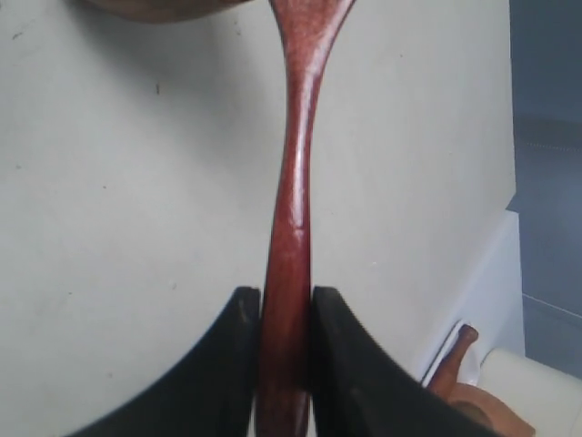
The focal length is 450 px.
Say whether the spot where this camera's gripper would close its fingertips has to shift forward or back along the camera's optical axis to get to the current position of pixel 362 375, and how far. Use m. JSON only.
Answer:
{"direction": "back", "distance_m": 0.044}

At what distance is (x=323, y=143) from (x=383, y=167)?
0.091m

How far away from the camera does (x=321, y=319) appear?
0.097 m

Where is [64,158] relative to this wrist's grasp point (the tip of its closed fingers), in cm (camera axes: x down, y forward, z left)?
(-5.0, 8.1, 10.0)

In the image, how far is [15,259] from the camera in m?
0.197

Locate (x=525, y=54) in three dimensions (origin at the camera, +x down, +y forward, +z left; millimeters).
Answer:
(-251, 777, -404)

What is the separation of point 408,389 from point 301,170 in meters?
0.058

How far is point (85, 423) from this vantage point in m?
0.241

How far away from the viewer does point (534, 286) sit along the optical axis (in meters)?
1.070

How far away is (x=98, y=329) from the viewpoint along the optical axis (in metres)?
0.234

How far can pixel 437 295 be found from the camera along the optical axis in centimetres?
55.9

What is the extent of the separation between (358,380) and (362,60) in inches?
11.89

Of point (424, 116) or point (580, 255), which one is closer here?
point (424, 116)

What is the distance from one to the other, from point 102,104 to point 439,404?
0.193 metres

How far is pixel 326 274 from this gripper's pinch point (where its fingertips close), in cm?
25.8

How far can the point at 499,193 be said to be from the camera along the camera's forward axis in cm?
63.5

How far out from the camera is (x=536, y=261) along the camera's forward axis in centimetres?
102.9

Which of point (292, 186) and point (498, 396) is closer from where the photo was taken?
point (292, 186)

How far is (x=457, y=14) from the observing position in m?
0.427

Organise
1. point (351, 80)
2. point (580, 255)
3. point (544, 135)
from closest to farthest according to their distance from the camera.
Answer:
point (351, 80) → point (544, 135) → point (580, 255)

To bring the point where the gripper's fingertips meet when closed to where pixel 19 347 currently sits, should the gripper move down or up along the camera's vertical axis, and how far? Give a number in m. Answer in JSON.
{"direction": "down", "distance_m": 0.035}

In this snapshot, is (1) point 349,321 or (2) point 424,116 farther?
(2) point 424,116

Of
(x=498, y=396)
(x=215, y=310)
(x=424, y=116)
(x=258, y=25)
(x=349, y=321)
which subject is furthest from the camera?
(x=498, y=396)

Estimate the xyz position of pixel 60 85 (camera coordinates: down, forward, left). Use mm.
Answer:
(-49, 193, 98)

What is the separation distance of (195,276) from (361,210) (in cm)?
17.2

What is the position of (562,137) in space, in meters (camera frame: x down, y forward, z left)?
(-0.119, 0.851, -0.513)

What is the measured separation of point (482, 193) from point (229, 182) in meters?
0.425
